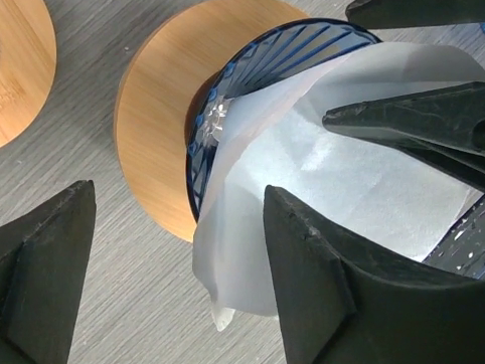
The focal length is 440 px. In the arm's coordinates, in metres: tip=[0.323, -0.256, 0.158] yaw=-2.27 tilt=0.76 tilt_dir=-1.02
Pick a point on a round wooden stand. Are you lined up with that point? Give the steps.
Round wooden stand: pixel (195, 42)
Spot straight below the gripper: (149, 163)
Gap right in the image ≈ 0.020 m
Gap up in the image ≈ 0.052 m
Image right, in the arm's axes = (cos(yaw), sin(yaw)) = (cos(-2.27), sin(-2.27)) = (-0.644, -0.765)
Image up, in the arm's axes = (-sin(yaw), cos(yaw)) = (0.765, -0.644)
Move = gap right × image right + gap up × image up = 0.020 × (-0.644, -0.765) + 0.052 × (0.765, -0.644) = (0.027, -0.049) m
Target = tip + move = (0.323, -0.256) + (0.027, -0.049) = (0.350, -0.305) m
Length of the move = √(0.027² + (-0.049)²) = 0.056 m
Lined up (within 0.02 m)? 0.056 ≥ 0.02, so no
